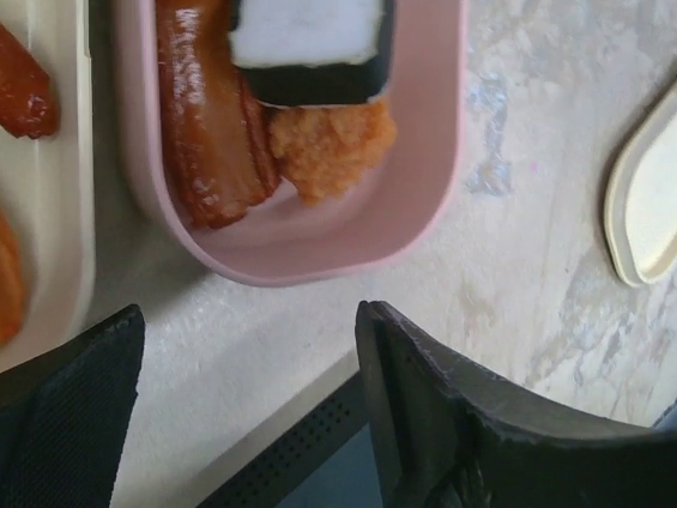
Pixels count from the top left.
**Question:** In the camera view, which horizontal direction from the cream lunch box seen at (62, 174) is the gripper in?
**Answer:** Right.

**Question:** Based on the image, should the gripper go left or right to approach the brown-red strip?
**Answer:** Left.

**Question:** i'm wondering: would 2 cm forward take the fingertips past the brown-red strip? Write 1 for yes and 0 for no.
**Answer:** 0

